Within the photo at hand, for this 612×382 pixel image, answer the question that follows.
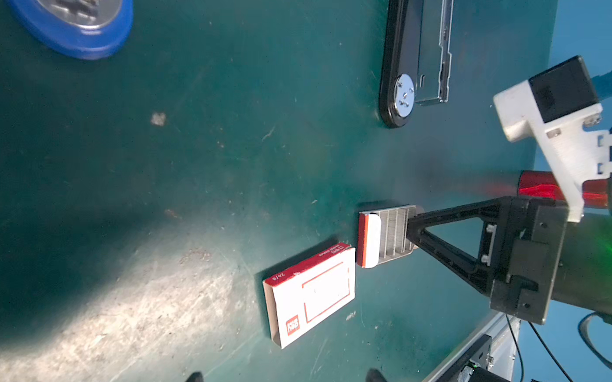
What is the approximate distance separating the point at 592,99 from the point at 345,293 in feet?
0.586

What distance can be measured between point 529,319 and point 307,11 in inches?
8.23

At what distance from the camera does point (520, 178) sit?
1.600 ft

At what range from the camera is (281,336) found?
16.5cm

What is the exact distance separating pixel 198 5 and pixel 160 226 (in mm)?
92

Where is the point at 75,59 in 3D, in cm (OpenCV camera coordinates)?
(-8.3, -4.4, 10.2)

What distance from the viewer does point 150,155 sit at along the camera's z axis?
121 mm

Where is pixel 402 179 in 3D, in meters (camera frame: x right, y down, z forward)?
(0.080, -0.007, 0.259)

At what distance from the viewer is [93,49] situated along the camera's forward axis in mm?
100

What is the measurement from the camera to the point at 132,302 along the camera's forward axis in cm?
12.0

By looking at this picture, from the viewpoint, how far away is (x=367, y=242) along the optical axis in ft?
0.715

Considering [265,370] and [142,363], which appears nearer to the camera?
[142,363]

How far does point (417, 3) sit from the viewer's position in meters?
0.239

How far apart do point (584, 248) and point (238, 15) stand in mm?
228

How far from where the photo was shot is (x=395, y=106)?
0.730 feet

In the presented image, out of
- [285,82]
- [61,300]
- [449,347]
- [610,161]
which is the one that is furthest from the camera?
[449,347]

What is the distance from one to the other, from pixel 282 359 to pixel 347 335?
0.217 ft

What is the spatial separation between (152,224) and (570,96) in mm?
241

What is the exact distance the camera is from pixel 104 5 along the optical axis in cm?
9.8

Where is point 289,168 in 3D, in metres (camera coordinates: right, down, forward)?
(-0.010, -0.011, 0.173)

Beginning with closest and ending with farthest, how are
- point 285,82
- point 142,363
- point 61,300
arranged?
point 61,300 → point 142,363 → point 285,82

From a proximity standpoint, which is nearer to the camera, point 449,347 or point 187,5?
point 187,5

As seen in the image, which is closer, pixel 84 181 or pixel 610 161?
pixel 84 181
